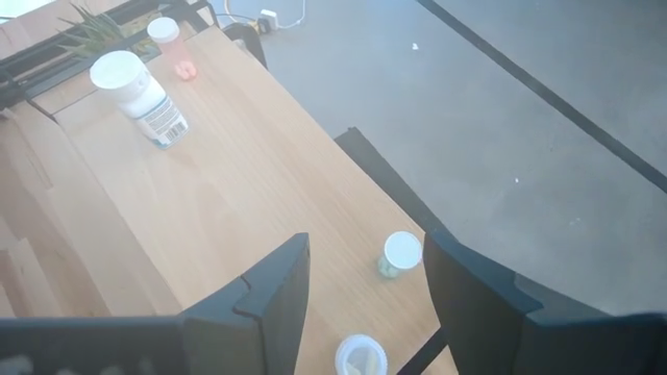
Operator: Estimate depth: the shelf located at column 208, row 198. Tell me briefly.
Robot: Estimated at 31 centimetres.
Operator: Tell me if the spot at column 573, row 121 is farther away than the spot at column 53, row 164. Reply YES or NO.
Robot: YES.
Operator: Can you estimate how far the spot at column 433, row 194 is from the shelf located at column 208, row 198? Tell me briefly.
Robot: roughly 121 centimetres
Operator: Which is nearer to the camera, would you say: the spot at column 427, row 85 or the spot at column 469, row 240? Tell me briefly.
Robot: Should be the spot at column 469, row 240.
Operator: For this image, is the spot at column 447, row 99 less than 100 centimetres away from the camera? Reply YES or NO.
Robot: NO.
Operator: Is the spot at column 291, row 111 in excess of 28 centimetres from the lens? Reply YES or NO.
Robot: YES.
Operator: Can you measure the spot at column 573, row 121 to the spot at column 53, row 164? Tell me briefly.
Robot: It's about 189 centimetres.
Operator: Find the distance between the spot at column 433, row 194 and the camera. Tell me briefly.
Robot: Close to 141 centimetres.
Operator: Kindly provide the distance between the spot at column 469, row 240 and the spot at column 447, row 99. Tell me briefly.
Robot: Estimated: 69 centimetres.
